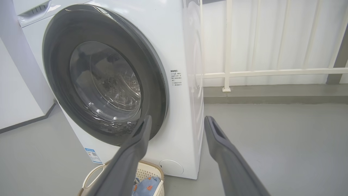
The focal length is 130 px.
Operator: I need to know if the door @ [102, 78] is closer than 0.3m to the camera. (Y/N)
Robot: N.
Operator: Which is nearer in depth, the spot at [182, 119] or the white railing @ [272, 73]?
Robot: spot at [182, 119]
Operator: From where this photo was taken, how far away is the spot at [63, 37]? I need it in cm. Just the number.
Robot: 40.2
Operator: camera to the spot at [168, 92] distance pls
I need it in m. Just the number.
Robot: 0.413
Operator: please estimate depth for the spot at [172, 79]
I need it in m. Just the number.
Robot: 0.392
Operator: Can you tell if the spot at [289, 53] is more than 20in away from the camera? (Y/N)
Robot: Y.
